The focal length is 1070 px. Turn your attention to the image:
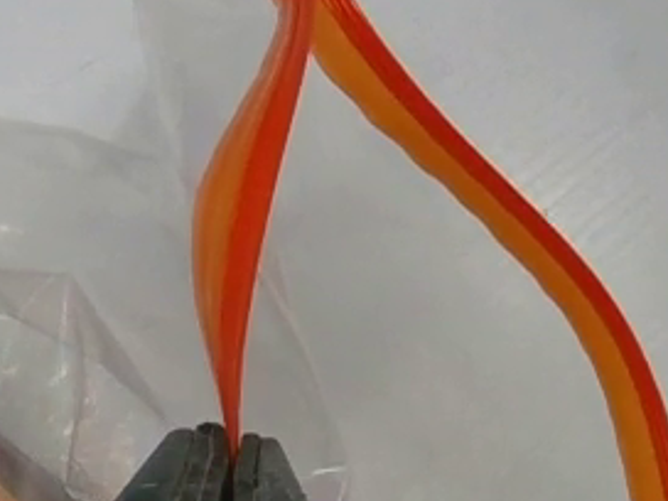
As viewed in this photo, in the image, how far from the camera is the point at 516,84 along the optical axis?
1.149ft

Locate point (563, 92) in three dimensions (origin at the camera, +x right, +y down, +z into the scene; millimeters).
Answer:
(73, -50, 351)

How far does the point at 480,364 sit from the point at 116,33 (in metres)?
0.152

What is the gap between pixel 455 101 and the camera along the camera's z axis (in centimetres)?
34.4

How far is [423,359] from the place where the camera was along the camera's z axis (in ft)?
1.007

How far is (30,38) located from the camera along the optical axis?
331 mm

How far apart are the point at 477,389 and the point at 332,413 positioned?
0.141 ft

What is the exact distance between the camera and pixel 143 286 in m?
0.298

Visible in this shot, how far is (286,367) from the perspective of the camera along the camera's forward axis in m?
0.299

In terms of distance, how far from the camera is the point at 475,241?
12.80 inches

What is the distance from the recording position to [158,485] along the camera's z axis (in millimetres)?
117

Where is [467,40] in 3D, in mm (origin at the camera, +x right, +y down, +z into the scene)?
(42, -67, 354)

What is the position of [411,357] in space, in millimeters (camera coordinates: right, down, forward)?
(22, 31, 307)

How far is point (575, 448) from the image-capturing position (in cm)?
30.3
